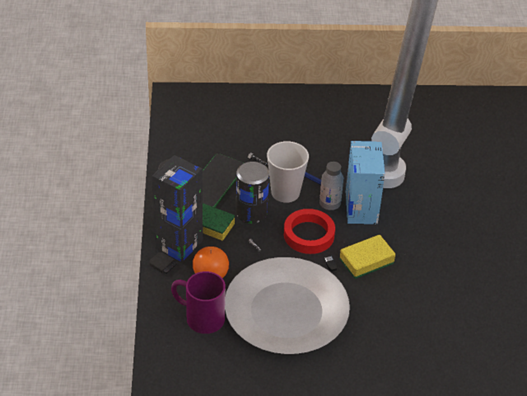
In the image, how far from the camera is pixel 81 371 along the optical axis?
127.04 inches

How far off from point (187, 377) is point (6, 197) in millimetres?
1690

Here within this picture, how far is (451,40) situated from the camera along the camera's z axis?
8.865 feet

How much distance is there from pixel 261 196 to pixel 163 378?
17.50 inches

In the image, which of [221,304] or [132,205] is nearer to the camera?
[221,304]

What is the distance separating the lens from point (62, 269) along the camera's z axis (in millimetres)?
3486

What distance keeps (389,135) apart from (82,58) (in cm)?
200.8

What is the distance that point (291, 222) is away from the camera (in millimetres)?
2425

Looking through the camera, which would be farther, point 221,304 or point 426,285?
point 426,285

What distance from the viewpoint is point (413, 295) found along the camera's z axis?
2328 mm

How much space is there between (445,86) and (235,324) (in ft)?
2.929

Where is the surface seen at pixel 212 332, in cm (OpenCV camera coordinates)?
(-9.7, 25.5, 224.4)

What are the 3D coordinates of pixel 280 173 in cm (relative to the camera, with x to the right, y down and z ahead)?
(3.5, -5.0, 242.8)

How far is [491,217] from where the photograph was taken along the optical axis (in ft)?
8.164

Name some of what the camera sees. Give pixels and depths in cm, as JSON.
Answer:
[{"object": "mug", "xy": [203, 301], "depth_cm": 217.6}, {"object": "cup", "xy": [286, 170], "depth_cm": 241.5}]

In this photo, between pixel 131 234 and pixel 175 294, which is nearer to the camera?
pixel 175 294

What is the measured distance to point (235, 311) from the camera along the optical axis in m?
2.265

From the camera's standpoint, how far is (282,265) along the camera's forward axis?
2.351 meters
